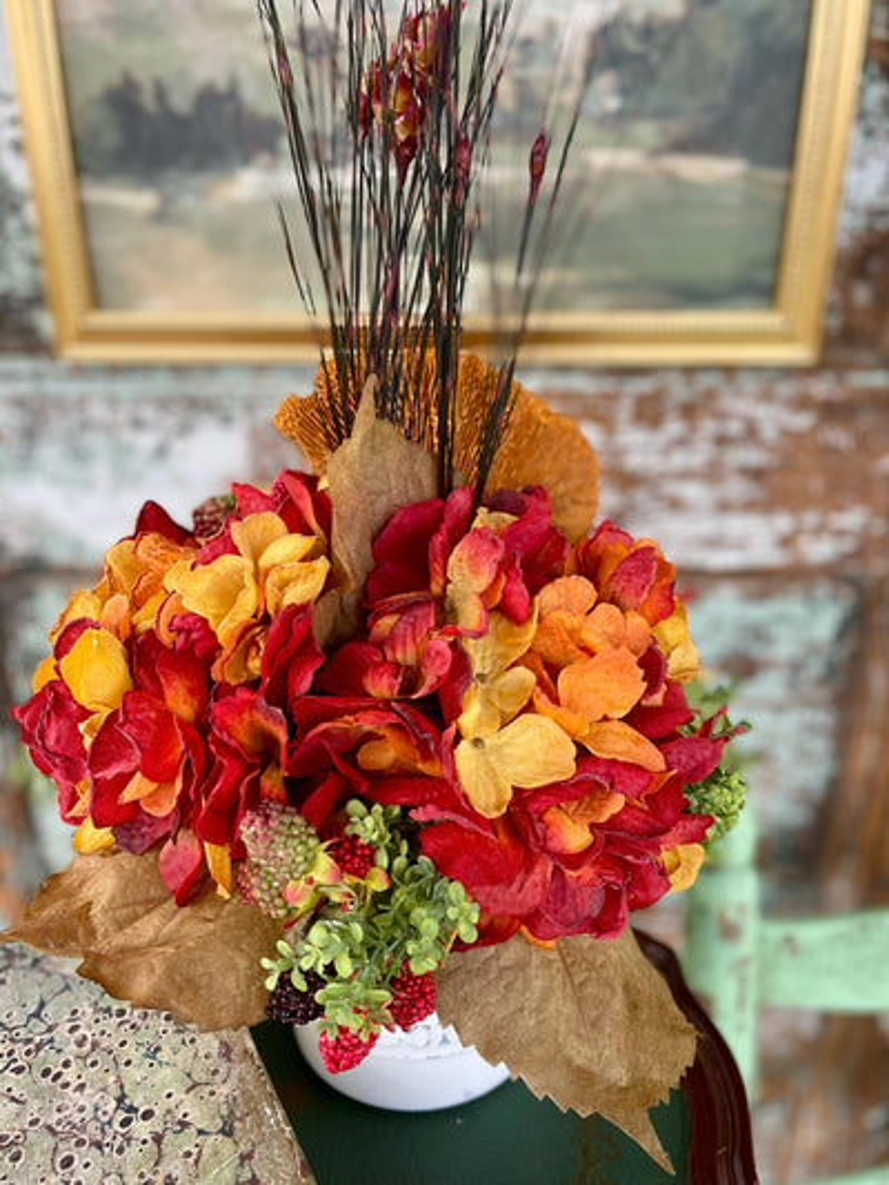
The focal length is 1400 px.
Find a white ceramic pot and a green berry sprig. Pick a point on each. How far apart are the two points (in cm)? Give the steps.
White ceramic pot: pixel (410, 1070), depth ≈ 70.2 cm
Green berry sprig: pixel (376, 928), depth ≈ 59.9 cm
Gap in the image plane ≈ 9.7 cm
Depth gap = 70.2 − 59.9 = 10.3 cm
Distance = √(gap in the image plane² + depth gap²) = √(9.7² + 10.3²) = 14.1 cm
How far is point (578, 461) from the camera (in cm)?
69.5
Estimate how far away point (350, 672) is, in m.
0.594
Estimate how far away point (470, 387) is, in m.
0.666
